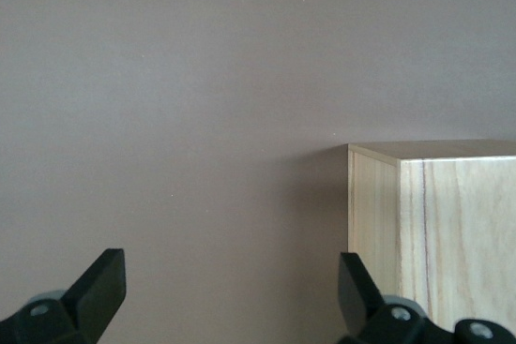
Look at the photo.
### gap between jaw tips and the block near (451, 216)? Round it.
37 cm

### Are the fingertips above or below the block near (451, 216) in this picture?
below

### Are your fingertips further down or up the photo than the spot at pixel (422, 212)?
down

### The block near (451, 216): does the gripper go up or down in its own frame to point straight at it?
down

